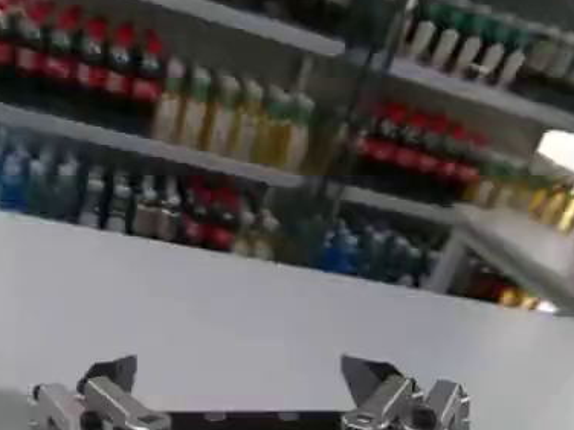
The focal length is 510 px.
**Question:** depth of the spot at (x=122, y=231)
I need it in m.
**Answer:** 1.344 m from the camera.

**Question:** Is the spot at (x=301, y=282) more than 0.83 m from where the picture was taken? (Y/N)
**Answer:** N

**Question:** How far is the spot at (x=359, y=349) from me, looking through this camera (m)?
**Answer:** Depth: 0.521 m.

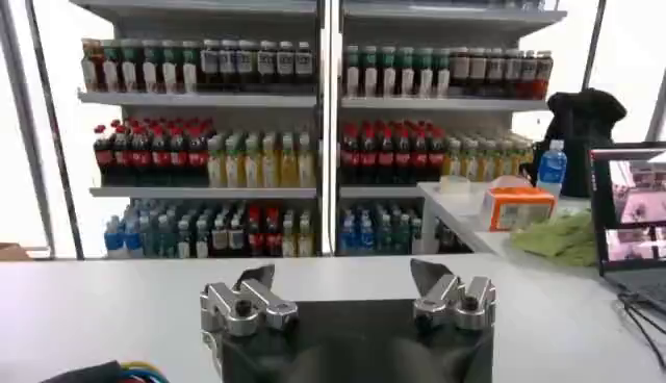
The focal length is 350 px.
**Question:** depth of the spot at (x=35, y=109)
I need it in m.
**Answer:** 1.847 m from the camera.

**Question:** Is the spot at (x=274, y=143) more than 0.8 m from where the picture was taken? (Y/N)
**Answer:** Y

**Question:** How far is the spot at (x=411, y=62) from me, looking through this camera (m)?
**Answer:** Depth: 1.354 m.

